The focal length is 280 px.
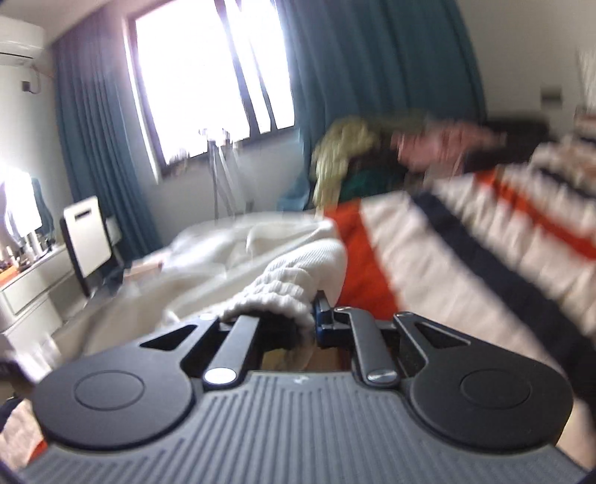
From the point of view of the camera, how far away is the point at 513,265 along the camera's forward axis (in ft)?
1.06

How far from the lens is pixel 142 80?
1.61 metres

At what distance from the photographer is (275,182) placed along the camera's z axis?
172.4 cm

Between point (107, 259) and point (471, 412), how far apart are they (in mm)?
1716

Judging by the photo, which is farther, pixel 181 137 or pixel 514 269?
pixel 181 137

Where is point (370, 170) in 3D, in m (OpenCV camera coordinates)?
(0.316, -0.289, 1.274)

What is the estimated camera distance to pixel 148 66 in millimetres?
1595

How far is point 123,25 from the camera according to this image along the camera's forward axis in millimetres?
1363

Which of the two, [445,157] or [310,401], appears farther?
[445,157]

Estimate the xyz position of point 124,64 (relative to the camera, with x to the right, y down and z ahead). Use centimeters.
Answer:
(-132.4, -123.1, 145.7)

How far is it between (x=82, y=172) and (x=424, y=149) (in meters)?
2.27

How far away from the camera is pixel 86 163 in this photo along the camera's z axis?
5.121 feet

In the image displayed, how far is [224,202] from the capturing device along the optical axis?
66.55 inches

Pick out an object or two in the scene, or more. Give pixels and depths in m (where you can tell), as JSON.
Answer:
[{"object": "chair", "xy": [86, 242], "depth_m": 1.119}, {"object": "white cabinet", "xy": [30, 290]}, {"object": "bright window", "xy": [209, 75]}]

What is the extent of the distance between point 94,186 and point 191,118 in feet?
2.94

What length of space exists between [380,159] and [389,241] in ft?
2.94

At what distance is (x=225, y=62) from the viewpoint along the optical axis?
1.65 metres

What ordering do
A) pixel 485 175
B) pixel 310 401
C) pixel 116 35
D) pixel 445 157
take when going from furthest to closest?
pixel 116 35, pixel 445 157, pixel 485 175, pixel 310 401
